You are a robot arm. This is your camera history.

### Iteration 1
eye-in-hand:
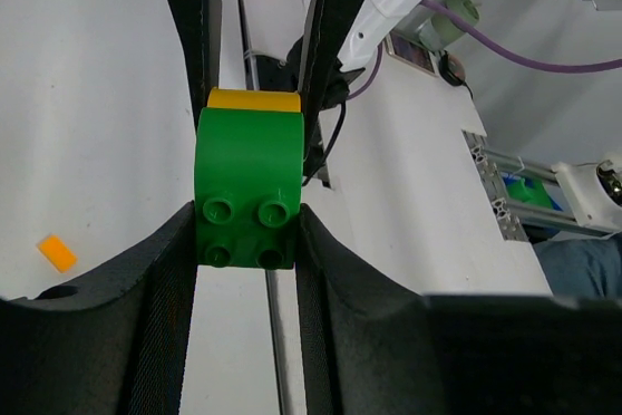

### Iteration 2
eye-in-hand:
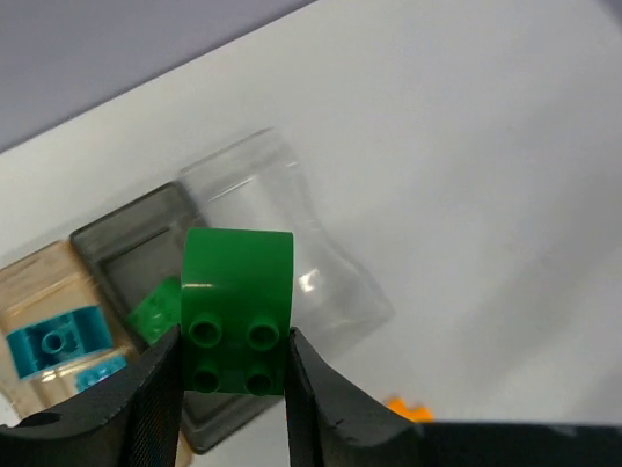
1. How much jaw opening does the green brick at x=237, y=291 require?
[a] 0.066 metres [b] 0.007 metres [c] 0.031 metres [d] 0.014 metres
c
